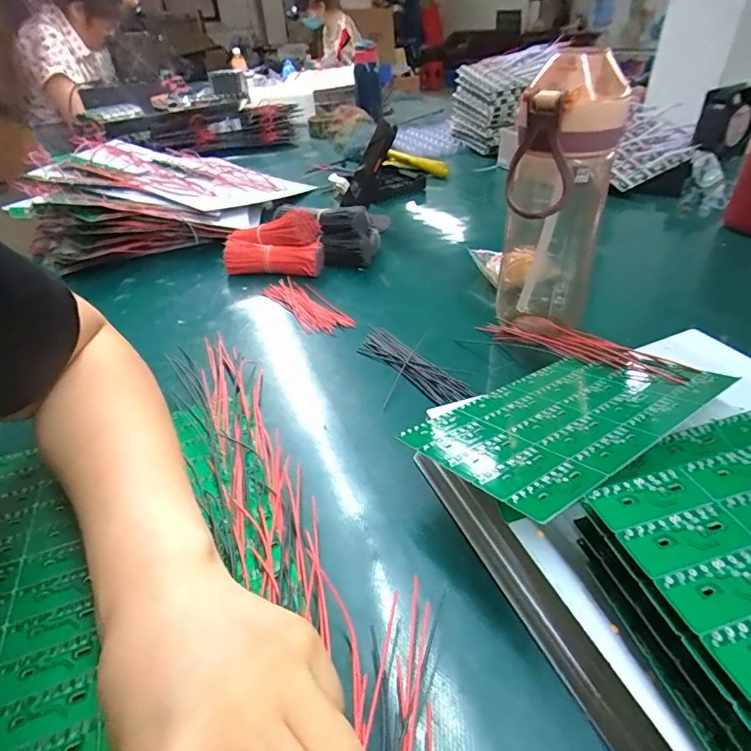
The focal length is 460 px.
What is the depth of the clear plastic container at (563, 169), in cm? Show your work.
Opposite edges: (588, 47), (526, 316)
Physical size ≈ 23.2 cm
Size in the image = √((588 - 526)² + (316 - 47)²) = 276 px
Depth = focal length · physical size / size in the image = 460 · 23.2 / 276 = 38.7 cm
